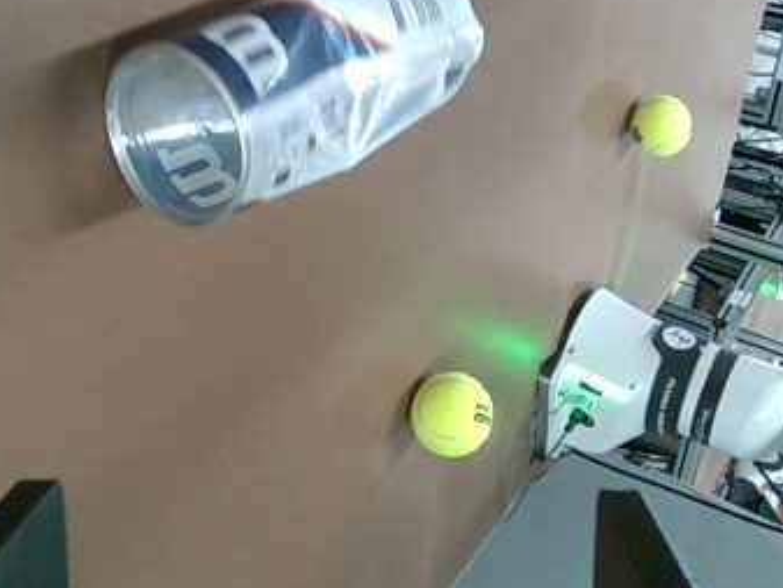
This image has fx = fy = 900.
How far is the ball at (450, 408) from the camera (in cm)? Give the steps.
True size ≈ 6.5 cm
Edges: (450, 373), (450, 456)
Size in pixels = 456 - 373 = 83 px
Depth = focal length * true size / size in pixels = 900 * 6.5 / 83 = 70.5 cm
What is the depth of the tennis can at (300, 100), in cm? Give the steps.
True size ≈ 8.4 cm
Edges: (263, 1), (329, 175)
Size in pixels = sqrt((329 - 263)^2 + (175 - 1)^2) = 186 px
Depth = focal length * true size / size in pixels = 900 * 8.4 / 186 = 40.6 cm
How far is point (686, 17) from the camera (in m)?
1.087
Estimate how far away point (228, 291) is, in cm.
48.2
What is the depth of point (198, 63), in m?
0.369
